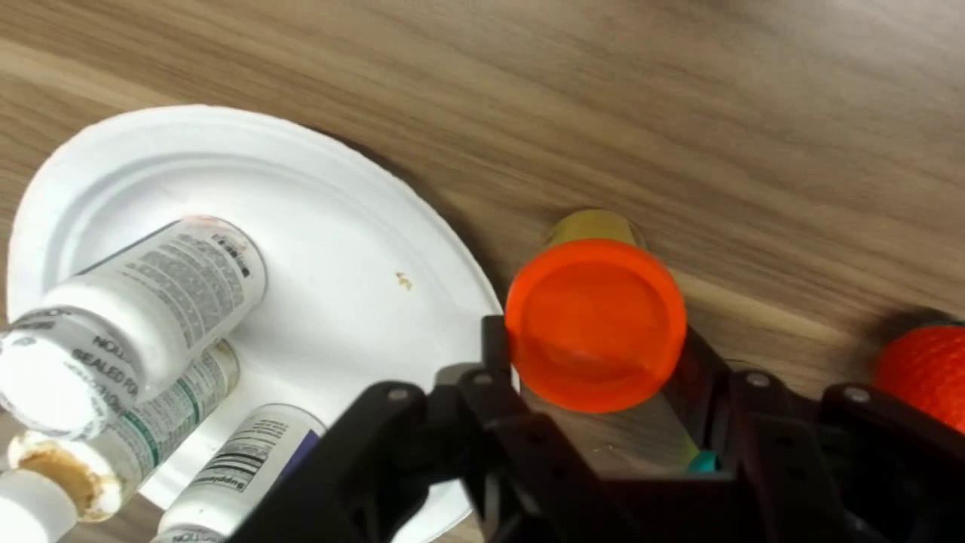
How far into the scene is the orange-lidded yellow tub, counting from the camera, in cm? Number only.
15.7
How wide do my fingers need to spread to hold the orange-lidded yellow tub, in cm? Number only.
5.0
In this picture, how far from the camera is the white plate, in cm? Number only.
22.9
